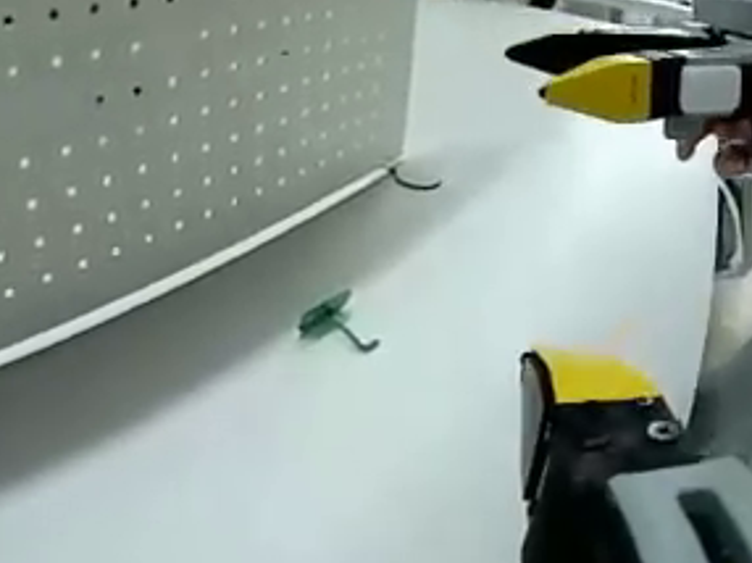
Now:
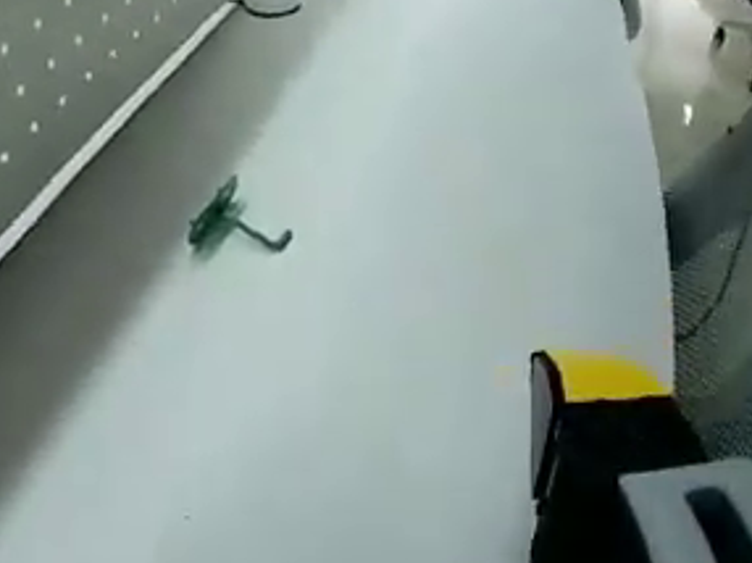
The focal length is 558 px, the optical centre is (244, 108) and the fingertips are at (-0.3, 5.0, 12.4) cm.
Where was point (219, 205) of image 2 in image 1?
[331, 308]
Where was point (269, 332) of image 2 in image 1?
[338, 406]
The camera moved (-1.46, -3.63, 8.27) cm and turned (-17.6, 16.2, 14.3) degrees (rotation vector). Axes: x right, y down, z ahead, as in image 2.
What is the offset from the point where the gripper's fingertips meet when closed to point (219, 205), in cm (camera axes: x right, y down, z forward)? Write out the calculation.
Same point in image 1: (331, 308)
Lens distortion: too large to triangulate
Estimated depth: about 28.9 cm
Right of the camera = (x - centre x) * depth / focal length = (219 - 244) * 28.9 / 558 = -1.3 cm
Down from the camera = (y - centre y) * depth / focal length = (205 - 108) * 28.9 / 558 = 5.0 cm
Offset = (right, down, depth) - fingertips = (-1.3, 5.0, 28.9) - (-0.3, 5.0, 12.4) = (-1.0, 0.0, 16.5) cm
Would the fingertips close on that exact spot? no
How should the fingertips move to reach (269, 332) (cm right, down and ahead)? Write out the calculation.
Same point in image 1: (338, 406)
Lens distortion: too large to triangulate
Estimated depth: about 24.1 cm
Right of the camera: about 1.2 cm
Down from the camera: about 10.3 cm
Offset = (right, down, depth) - fingertips = (1.2, 10.3, 24.1) - (-0.3, 5.0, 12.4) = (1.5, 5.3, 11.7) cm
Would the fingertips close on that exact spot? no
